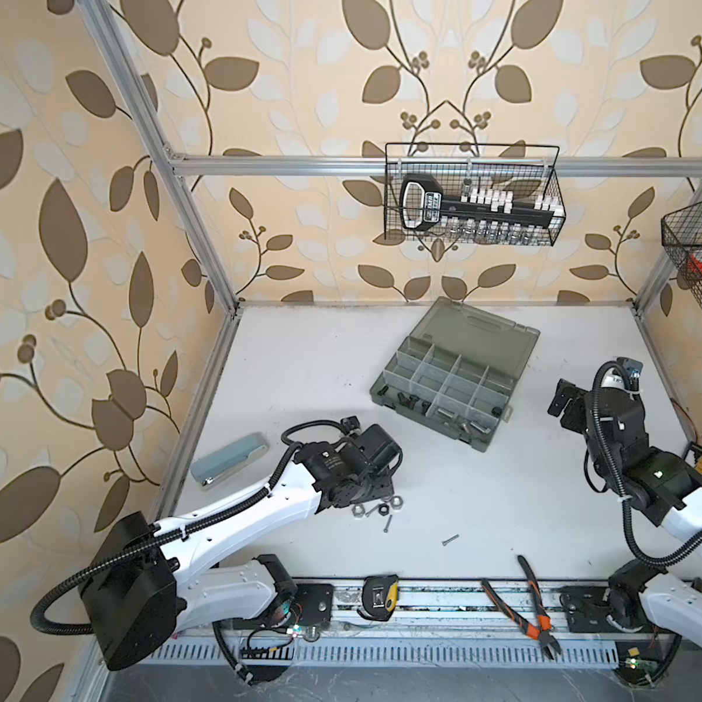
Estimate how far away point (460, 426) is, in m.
0.972
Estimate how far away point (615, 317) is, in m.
1.198
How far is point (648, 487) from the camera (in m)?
0.525
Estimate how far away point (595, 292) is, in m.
1.233
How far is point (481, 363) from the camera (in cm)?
104.2
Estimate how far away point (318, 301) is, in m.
1.264
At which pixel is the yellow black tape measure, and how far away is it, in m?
(377, 589), 0.747 m
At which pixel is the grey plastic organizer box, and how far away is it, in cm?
(456, 371), 106.9 cm
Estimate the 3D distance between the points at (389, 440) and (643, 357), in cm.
80.5
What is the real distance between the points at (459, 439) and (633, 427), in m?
0.431
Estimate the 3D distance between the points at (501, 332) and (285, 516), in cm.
80.3
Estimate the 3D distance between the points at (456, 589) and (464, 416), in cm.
34.8
